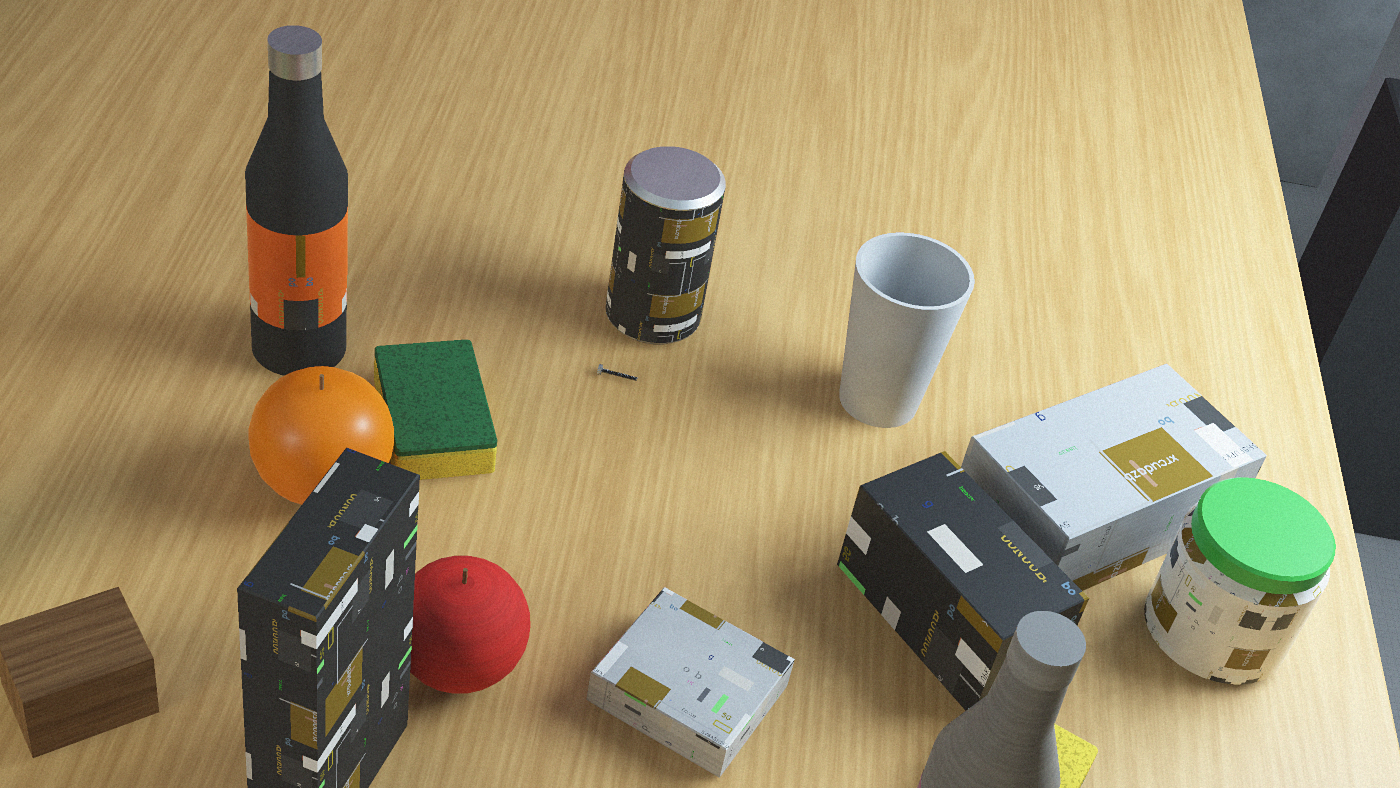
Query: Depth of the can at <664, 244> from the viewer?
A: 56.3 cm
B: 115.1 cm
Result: B
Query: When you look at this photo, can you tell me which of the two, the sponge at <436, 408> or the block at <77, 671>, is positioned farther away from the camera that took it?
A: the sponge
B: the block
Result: A
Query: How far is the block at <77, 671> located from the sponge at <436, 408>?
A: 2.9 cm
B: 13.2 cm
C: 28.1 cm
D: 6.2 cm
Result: C
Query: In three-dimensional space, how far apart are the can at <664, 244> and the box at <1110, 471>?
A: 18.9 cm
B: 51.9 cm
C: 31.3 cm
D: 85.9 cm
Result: C
